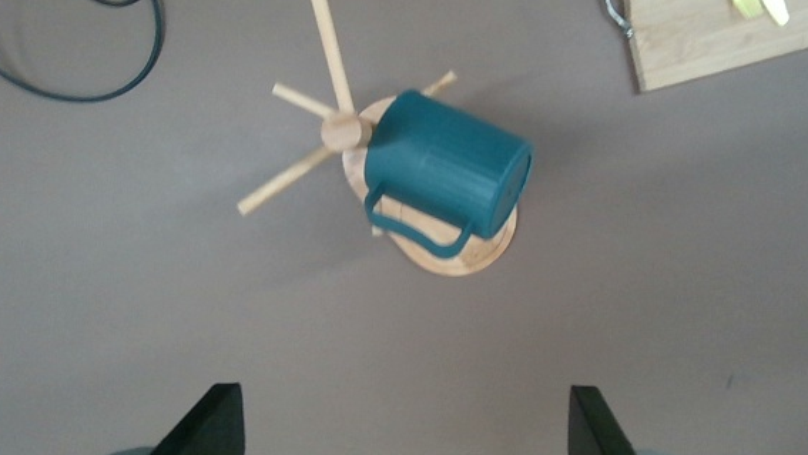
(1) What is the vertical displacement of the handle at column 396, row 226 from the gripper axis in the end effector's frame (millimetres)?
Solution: Jog 32 mm up.
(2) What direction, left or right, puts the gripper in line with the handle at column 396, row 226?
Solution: Confirmed: left.
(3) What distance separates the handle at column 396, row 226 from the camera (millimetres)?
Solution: I'd estimate 384 mm.
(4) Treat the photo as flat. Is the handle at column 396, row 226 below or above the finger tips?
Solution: In the photo, the handle at column 396, row 226 is above the finger tips.
